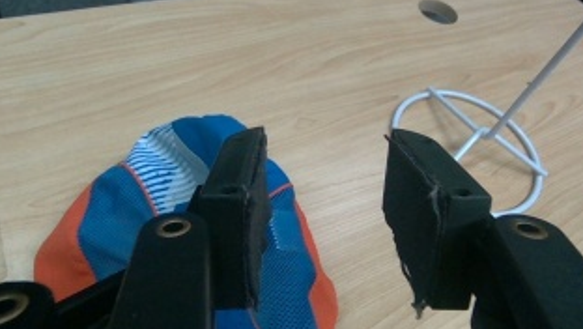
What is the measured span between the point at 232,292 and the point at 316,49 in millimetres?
346

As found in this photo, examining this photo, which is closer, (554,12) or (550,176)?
(550,176)

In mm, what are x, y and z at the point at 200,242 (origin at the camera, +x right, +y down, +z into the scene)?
(-15, 13, 68)

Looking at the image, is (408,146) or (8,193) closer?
(408,146)

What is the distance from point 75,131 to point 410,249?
0.923ft

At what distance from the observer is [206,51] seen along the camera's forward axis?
36.8 centimetres

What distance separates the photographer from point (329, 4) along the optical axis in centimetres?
44.4

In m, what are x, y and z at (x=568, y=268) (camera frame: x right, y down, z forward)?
(0.041, 0.015, 0.061)

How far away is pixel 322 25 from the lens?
42.0cm

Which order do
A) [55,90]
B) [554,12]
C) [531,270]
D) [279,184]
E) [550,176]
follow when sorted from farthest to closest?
[554,12] > [550,176] > [55,90] > [279,184] > [531,270]

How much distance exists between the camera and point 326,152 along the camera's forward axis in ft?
1.078

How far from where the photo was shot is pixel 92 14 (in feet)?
1.209

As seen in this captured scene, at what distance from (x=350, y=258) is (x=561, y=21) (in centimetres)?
46.8

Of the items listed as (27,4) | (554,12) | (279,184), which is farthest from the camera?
(27,4)

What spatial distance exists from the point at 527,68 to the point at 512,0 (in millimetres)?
140

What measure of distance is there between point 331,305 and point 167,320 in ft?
0.650

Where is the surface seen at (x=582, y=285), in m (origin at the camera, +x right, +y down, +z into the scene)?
(0.041, 0.017, 0.058)

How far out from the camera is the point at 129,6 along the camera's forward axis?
0.384m

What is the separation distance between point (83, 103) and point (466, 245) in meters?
0.312

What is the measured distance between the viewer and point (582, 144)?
38.9 centimetres

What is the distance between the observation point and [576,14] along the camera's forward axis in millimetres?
540

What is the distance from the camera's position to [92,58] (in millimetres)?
339

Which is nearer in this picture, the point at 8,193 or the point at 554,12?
the point at 8,193
